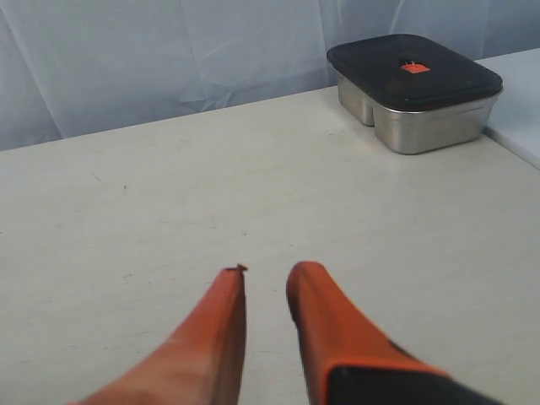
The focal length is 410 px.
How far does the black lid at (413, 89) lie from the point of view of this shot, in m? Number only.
0.493
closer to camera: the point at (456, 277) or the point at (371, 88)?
point at (456, 277)
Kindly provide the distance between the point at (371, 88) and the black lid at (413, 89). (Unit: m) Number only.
0.051
